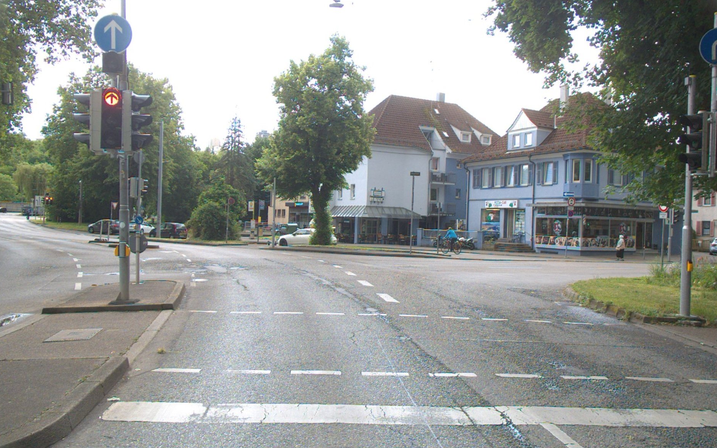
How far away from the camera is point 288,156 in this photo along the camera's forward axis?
35237 millimetres

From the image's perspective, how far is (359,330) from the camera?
8713 millimetres

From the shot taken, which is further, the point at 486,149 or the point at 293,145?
the point at 486,149

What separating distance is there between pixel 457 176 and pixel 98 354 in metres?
56.2

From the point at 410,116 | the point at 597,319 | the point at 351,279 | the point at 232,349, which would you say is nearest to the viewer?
the point at 232,349

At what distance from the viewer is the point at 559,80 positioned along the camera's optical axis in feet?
60.7

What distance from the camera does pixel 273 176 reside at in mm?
38584

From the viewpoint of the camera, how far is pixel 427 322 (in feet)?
31.5

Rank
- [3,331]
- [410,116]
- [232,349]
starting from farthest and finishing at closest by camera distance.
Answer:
[410,116]
[3,331]
[232,349]

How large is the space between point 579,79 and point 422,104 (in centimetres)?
4854

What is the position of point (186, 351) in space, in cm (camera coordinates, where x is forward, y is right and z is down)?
(709, -197, 139)

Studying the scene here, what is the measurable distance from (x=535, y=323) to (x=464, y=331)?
1800 millimetres

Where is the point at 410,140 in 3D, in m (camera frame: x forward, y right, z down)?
(58.66, 4.98, -7.57)

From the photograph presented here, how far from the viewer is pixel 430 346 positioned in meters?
7.68

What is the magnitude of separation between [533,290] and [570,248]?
29988mm

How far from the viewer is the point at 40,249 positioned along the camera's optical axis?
2919 centimetres

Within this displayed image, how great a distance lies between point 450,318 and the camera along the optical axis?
10.1 m

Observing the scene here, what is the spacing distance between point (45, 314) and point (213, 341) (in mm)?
3998

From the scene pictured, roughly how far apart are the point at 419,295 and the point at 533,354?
591 cm

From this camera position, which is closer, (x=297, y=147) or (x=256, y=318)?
(x=256, y=318)

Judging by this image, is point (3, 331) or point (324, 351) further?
point (3, 331)

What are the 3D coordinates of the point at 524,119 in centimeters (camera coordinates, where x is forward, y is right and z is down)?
(4932, 1326, -799)

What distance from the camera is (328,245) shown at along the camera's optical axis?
38.8 m
